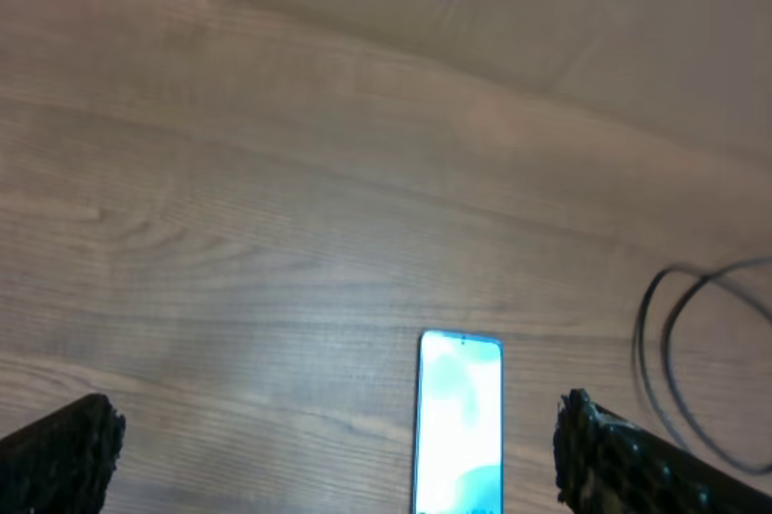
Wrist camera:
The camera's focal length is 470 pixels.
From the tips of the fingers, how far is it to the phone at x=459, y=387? 32.1 cm
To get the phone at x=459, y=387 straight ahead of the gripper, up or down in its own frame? down
